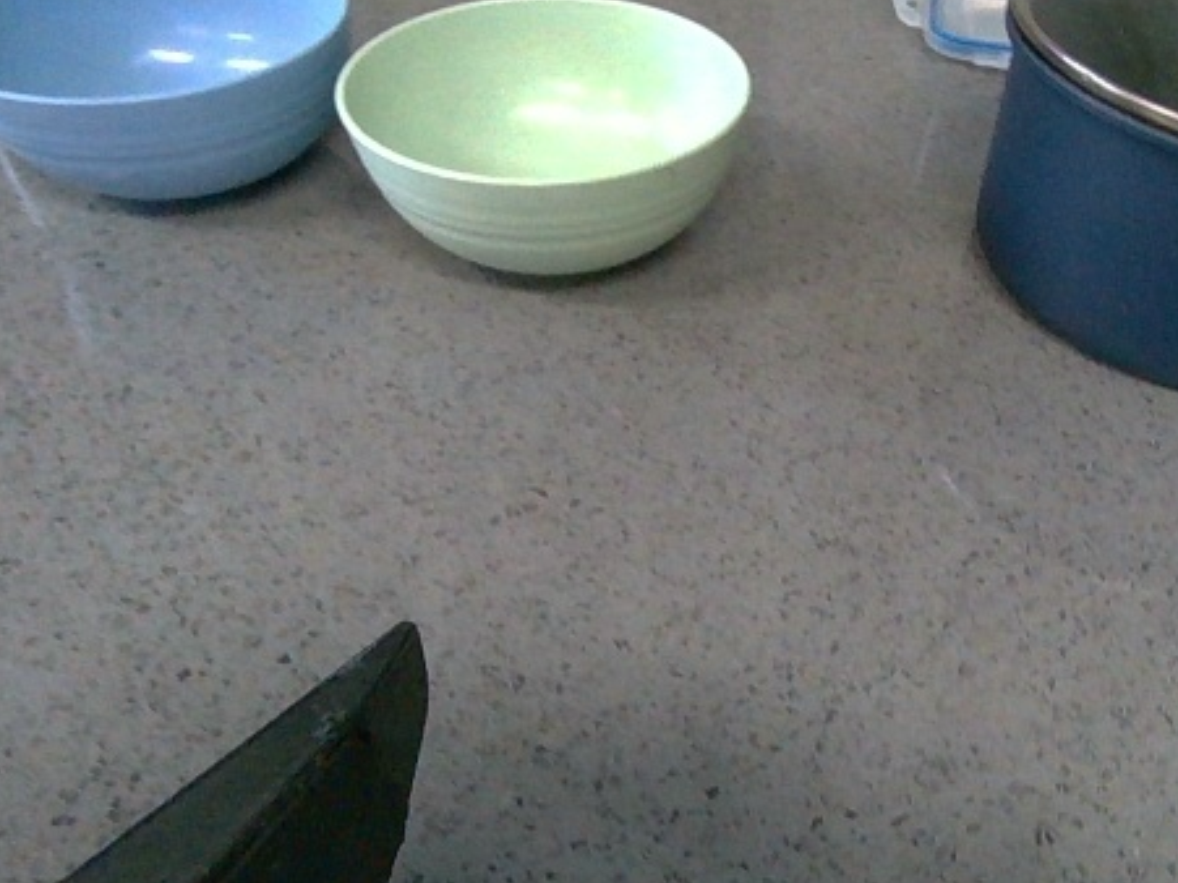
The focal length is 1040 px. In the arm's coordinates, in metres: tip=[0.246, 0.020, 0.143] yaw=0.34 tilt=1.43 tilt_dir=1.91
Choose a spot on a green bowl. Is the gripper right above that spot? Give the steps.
Green bowl: at (547, 131)
Where the gripper would land: below the picture
Gap right in the picture ≈ -0.081 m
Gap up in the picture ≈ 0.307 m
Picture right, in the arm's axes = (cos(yaw), sin(yaw)) = (cos(0.34), sin(0.34)) = (0.943, 0.333)
Picture up, in the arm's axes = (-sin(yaw), cos(yaw)) = (-0.333, 0.943)
Move = gap right × picture right + gap up × picture up = -0.081 × (0.943, 0.333) + 0.307 × (-0.333, 0.943) = (-0.179, 0.263) m
New position = tip + move = (0.246, 0.020) + (-0.179, 0.263) = (0.067, 0.283) m
Distance to move = √((-0.179)² + 0.263²) = 0.318 m
Lined up (within 0.02 m)? 0.318 ≥ 0.02, so no
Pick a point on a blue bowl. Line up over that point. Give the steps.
Blue bowl: at (168, 69)
Where the gripper would land: below the picture
Gap right in the picture ≈ -0.238 m
Gap up in the picture ≈ 0.344 m
Picture right, in the arm's axes = (cos(yaw), sin(yaw)) = (cos(0.34), sin(0.34)) = (0.943, 0.333)
Picture up, in the arm's axes = (-sin(yaw), cos(yaw)) = (-0.333, 0.943)
Move = gap right × picture right + gap up × picture up = -0.238 × (0.943, 0.333) + 0.344 × (-0.333, 0.943) = (-0.339, 0.245) m
New position = tip + move = (0.246, 0.020) + (-0.339, 0.245) = (-0.093, 0.265) m
Distance to move = √((-0.339)² + 0.245²) = 0.418 m
Lined up before moving (within 0.02 m)? 0.418 ≥ 0.02, so no
